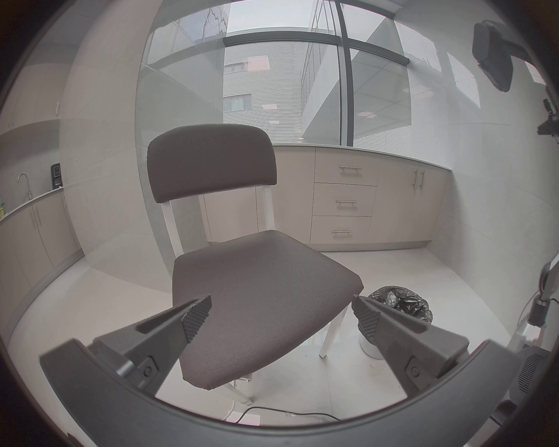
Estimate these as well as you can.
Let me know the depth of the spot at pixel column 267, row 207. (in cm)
around 55.9 cm

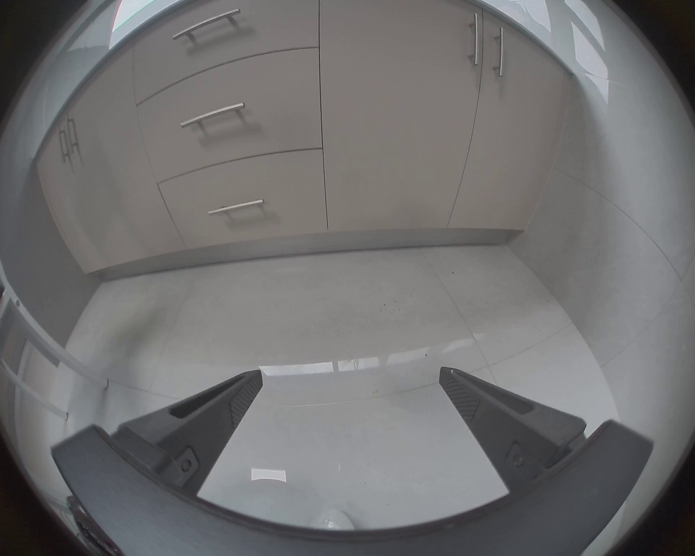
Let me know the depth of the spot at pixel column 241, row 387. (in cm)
around 6.7 cm

